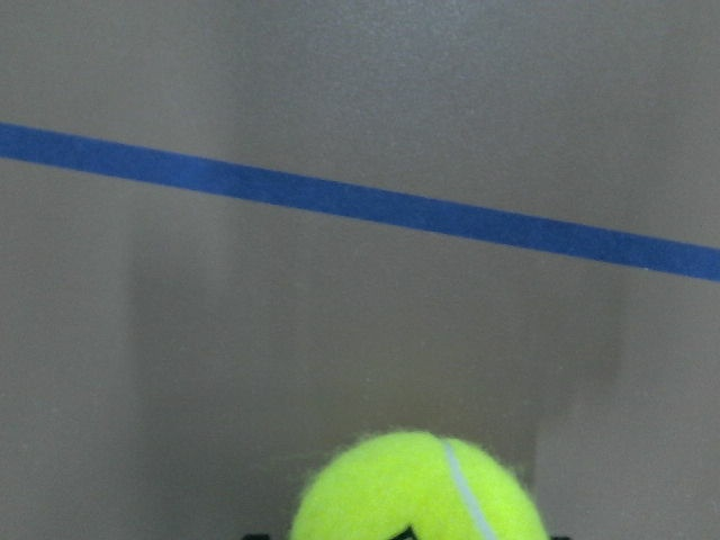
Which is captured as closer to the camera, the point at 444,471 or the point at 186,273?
the point at 444,471

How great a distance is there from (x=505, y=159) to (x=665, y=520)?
13.3cm

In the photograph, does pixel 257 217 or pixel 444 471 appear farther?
pixel 257 217

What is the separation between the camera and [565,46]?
0.510 ft

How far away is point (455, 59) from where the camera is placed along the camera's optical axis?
0.15 meters

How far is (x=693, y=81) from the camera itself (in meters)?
0.16

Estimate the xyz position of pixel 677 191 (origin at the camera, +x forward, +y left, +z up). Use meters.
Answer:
(0.161, -0.099, 0.024)

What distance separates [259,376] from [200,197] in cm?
5.8

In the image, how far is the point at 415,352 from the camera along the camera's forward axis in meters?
0.16

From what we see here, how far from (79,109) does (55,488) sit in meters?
0.12

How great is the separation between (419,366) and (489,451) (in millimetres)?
37

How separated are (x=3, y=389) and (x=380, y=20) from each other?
0.532 ft

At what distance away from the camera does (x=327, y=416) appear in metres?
0.17

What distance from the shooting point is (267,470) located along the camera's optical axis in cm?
16.7

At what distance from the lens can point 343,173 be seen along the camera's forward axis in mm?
158

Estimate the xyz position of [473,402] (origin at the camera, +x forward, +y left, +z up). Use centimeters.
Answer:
(16.7, -3.6, -4.3)

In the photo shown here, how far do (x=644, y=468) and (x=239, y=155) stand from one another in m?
0.17

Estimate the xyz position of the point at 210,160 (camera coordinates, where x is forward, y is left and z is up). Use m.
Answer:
(0.156, 0.045, 0.032)

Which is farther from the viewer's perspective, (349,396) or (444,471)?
(349,396)

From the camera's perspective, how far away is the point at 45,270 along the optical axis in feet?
0.52

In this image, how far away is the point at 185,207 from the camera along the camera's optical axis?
157mm
